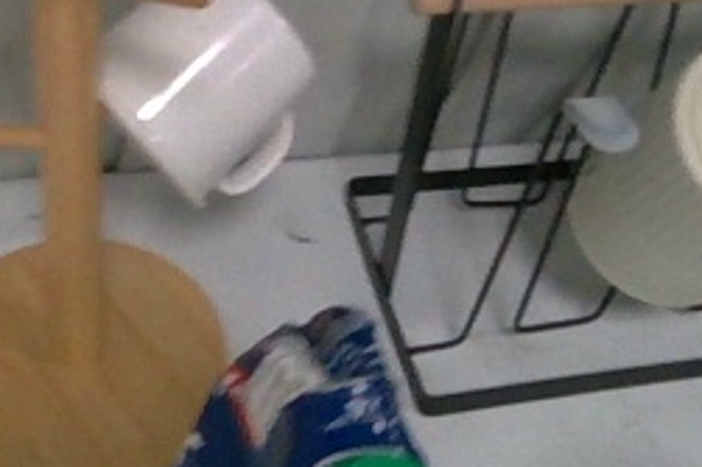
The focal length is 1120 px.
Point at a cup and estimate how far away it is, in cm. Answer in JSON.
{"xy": [202, 88], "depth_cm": 38.0}
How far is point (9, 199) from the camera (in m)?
0.541
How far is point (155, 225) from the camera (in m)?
0.537
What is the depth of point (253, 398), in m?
0.258
